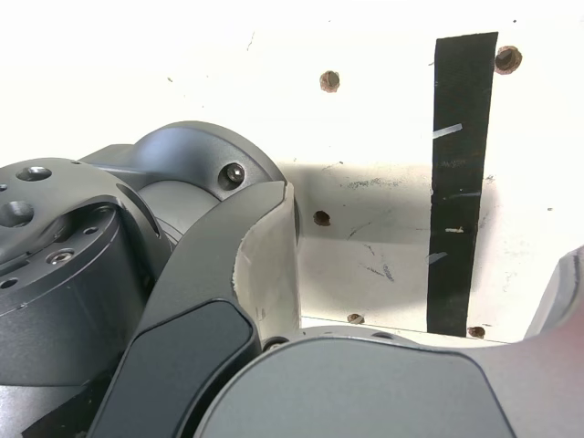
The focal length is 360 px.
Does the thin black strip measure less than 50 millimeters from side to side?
Yep

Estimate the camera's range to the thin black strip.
154 millimeters

